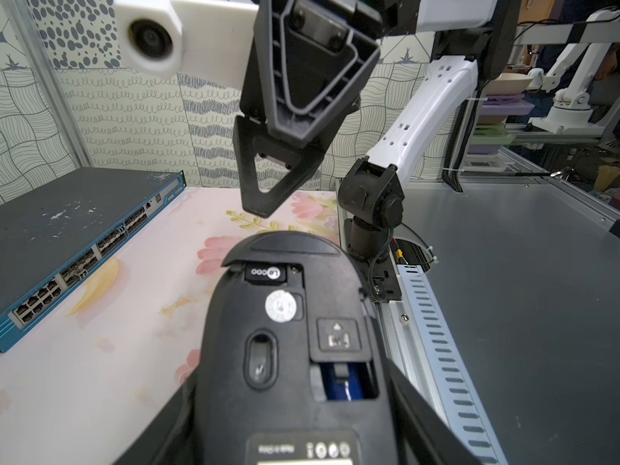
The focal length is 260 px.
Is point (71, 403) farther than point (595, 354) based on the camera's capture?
No

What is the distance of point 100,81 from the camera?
0.62 metres

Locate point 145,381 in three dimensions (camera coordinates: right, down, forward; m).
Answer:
(-0.184, 0.156, 0.285)

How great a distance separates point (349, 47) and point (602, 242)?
0.64 m

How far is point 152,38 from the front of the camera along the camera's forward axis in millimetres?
138

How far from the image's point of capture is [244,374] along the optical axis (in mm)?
68

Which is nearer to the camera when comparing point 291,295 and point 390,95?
point 291,295

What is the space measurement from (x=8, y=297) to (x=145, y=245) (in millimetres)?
188

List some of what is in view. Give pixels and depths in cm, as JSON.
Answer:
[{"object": "black mouse", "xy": [290, 354], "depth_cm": 7.2}, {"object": "wireless mouse receiver", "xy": [266, 274], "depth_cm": 8.6}, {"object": "dark grey network switch", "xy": [29, 241], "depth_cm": 40.9}]

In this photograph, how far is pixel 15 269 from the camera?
0.36 m

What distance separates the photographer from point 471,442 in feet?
0.83

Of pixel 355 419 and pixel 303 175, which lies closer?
pixel 355 419

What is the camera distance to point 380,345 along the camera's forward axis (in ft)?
0.26

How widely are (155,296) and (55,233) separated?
0.760 feet

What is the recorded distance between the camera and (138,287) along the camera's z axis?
0.39m

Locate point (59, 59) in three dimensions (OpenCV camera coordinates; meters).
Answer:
(-0.615, -0.398, 0.594)

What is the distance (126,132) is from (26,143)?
20.9cm

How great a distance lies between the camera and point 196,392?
0.07m
